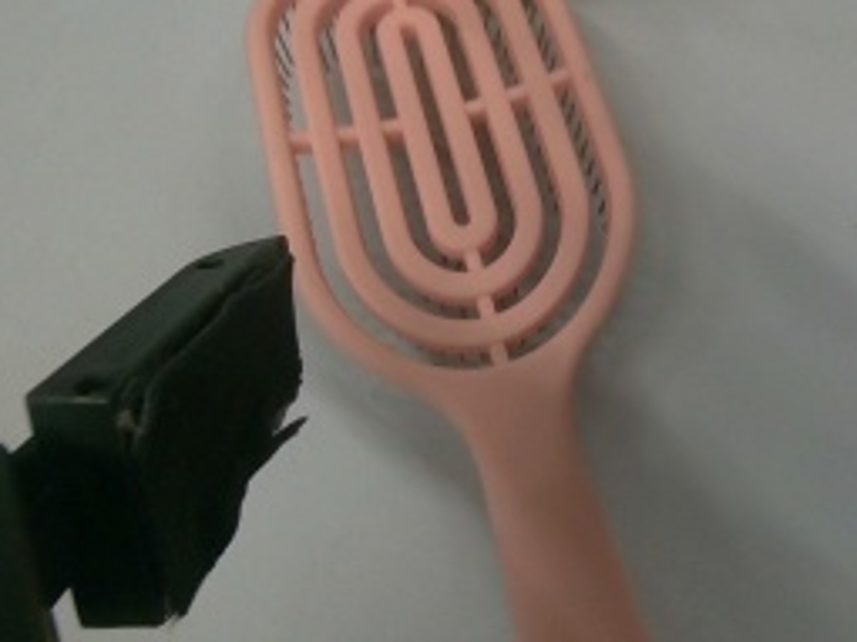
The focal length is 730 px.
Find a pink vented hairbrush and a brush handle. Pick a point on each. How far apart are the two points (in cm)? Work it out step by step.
Pink vented hairbrush: at (452, 179), depth ~ 15.9 cm
Brush handle: at (569, 583), depth ~ 13.4 cm
Offset across the image ~ 8.0 cm
Depth offset = 15.9 - 13.4 = 2.5 cm
Distance = sqrt(offset across the image**2 + depth offset**2) = sqrt(8.0**2 + 2.5**2) = 8.4 cm
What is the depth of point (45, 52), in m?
0.20
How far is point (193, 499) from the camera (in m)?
0.07
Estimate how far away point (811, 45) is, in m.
0.20
